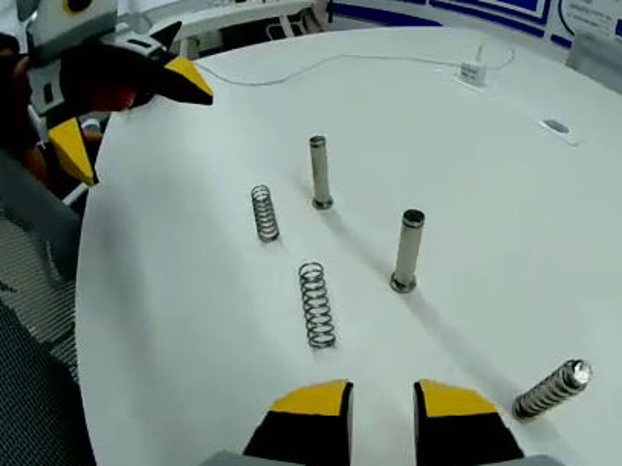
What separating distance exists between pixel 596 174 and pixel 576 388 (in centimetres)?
31.4

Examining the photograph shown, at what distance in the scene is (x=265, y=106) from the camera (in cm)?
41.1

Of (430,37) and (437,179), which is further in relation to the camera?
(430,37)

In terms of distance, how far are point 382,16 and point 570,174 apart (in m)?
3.488

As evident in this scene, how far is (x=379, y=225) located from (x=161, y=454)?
21.1cm

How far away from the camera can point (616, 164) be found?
276mm

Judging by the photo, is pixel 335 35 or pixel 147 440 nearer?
pixel 147 440

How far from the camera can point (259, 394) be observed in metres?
0.155

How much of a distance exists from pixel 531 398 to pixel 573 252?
145 mm

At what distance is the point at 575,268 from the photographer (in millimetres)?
181

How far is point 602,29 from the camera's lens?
1018 millimetres

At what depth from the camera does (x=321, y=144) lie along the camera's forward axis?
0.699ft

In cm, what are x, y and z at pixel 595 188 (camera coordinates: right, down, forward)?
(29.8, -4.9, 24.3)

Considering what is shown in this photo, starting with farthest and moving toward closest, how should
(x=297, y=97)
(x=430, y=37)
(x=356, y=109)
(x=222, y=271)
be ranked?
(x=430, y=37) > (x=297, y=97) > (x=356, y=109) > (x=222, y=271)

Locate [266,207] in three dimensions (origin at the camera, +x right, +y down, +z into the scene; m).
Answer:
(-0.035, -0.020, 0.253)

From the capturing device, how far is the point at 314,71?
50.7 centimetres

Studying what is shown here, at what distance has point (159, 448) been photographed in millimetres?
134

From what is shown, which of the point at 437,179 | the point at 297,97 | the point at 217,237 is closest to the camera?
the point at 217,237

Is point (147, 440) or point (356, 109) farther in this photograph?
point (356, 109)

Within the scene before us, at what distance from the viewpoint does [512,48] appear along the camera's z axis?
0.739m

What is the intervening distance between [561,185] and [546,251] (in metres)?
0.111

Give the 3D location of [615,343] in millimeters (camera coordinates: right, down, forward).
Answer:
(195, 77, 133)

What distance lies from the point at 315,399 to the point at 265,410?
0.077 metres
